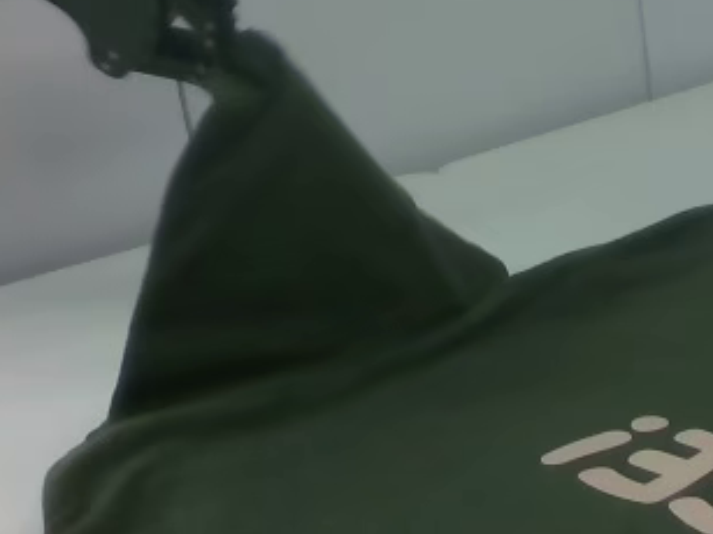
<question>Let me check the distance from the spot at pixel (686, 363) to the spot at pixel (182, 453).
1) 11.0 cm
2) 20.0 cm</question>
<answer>2) 20.0 cm</answer>
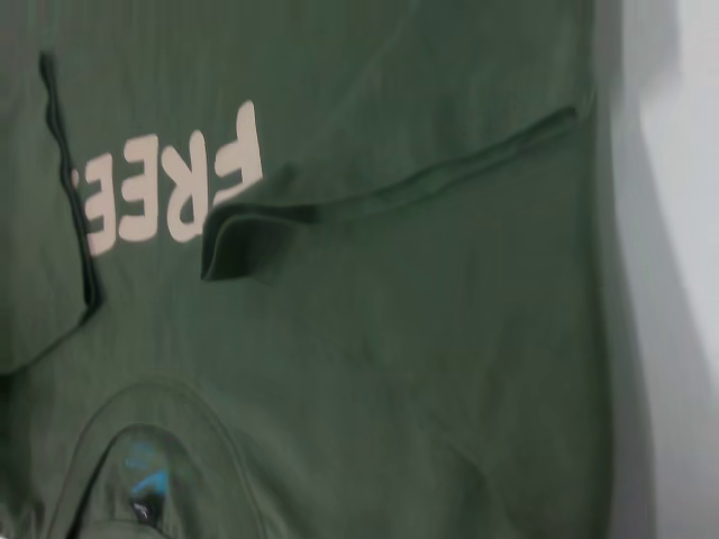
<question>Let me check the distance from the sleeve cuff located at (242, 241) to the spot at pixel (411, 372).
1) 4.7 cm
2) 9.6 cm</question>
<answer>2) 9.6 cm</answer>
